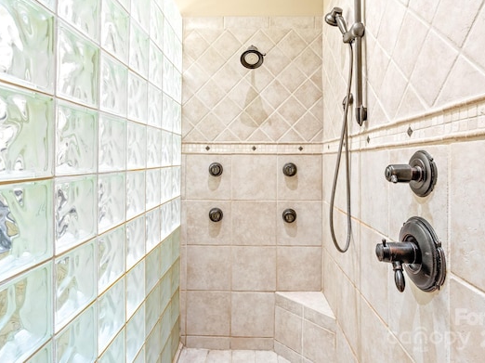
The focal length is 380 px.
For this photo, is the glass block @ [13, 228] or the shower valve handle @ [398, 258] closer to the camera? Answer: The glass block.
